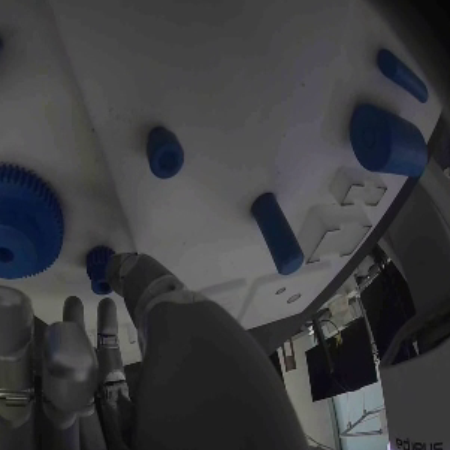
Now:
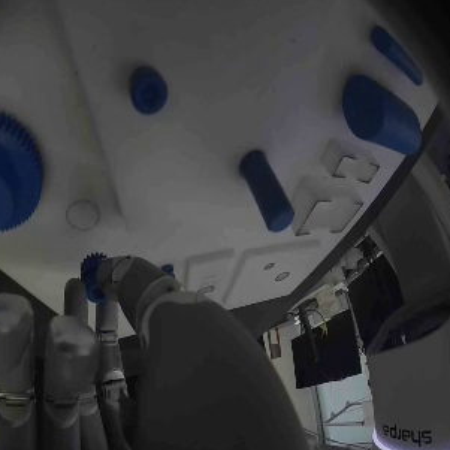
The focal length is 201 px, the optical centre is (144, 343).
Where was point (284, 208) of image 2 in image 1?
[294, 252]
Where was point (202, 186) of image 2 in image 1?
[215, 229]
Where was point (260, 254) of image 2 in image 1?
[272, 281]
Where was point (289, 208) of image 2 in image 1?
[298, 251]
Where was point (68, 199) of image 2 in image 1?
[87, 245]
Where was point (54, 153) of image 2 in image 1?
[73, 205]
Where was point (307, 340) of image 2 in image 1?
[321, 351]
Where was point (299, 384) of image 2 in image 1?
[315, 396]
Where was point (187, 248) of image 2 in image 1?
[201, 282]
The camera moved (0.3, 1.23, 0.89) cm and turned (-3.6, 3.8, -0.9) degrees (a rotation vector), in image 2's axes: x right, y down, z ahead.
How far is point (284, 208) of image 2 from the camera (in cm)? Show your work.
Match in image 1: (294, 252)
Lens distortion: too large to triangulate
Estimated depth: about 7.7 cm
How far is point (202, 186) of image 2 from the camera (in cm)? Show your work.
Match in image 1: (215, 229)
Lens distortion: too large to triangulate
Estimated depth: about 10.4 cm
